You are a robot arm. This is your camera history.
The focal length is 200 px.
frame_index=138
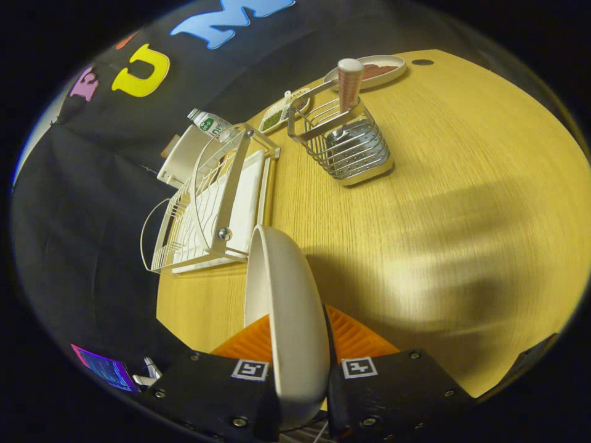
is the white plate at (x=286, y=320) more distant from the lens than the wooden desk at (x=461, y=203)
No.

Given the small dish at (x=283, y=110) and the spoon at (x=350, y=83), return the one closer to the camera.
The spoon.

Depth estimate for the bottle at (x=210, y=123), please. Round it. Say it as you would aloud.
Forty-three centimetres.

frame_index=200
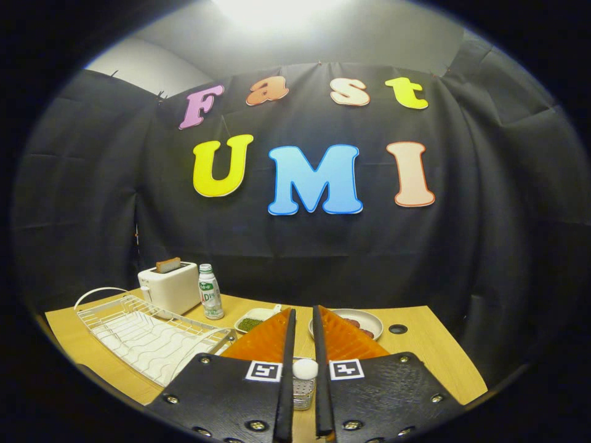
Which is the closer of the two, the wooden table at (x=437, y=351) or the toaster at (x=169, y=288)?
The wooden table.

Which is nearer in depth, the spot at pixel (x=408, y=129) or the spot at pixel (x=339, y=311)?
The spot at pixel (x=339, y=311).

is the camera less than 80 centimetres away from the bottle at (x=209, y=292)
Yes.

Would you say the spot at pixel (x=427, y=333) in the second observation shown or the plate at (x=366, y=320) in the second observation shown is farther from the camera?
The plate at (x=366, y=320) in the second observation shown.

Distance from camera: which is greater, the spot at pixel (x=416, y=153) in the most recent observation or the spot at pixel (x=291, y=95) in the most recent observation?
The spot at pixel (x=291, y=95) in the most recent observation.

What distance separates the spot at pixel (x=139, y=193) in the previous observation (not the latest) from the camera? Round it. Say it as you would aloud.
Eighty-two centimetres.

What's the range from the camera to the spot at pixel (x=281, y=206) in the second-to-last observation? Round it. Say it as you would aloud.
Thirty centimetres.

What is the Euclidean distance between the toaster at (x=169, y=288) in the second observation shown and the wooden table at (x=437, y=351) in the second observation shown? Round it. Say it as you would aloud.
Seventy-three centimetres.

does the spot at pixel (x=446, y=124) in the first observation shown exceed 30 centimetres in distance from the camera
No.

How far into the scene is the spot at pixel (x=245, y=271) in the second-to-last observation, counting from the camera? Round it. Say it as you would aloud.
Twenty-eight centimetres.

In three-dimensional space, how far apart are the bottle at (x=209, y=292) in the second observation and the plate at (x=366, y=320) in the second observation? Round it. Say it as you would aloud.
Forty-five centimetres.

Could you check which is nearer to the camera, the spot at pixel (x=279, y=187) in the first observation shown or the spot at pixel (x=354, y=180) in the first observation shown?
The spot at pixel (x=354, y=180) in the first observation shown.

